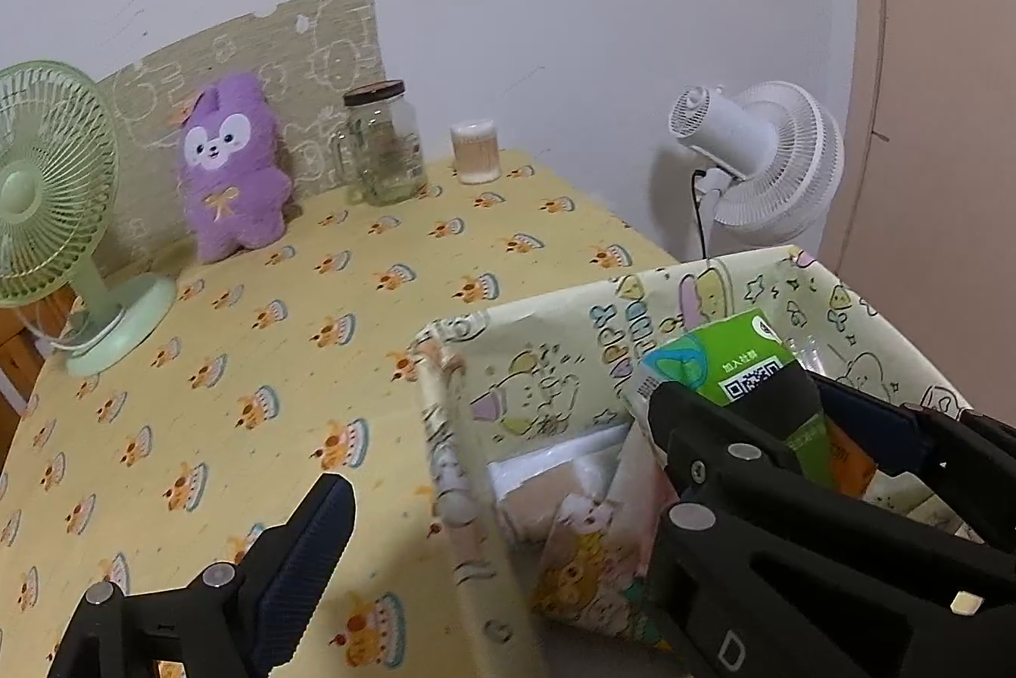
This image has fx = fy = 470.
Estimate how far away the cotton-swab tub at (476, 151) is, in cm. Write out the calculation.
True size ~ 5.5 cm
Edges: (453, 155), (499, 150)
Size in the image = sqrt((499 - 453)**2 + (155 - 150)**2) = 46 px
Depth = focal length * true size / size in the image = 470 * 5.5 / 46 = 56.2 cm
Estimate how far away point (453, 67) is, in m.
0.545
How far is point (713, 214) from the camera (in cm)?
67.8
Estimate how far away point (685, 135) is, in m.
0.585
